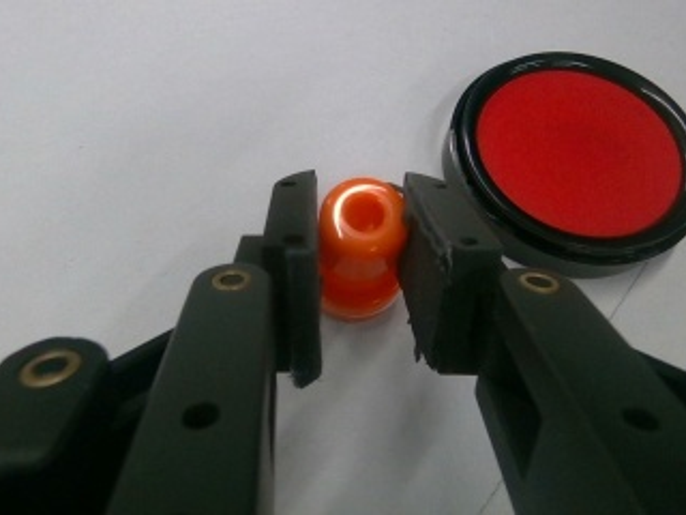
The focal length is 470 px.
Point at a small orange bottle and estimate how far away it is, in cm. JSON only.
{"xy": [361, 215], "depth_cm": 10.5}
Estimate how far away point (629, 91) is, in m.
0.133
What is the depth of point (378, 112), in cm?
14.5
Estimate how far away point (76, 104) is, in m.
0.146
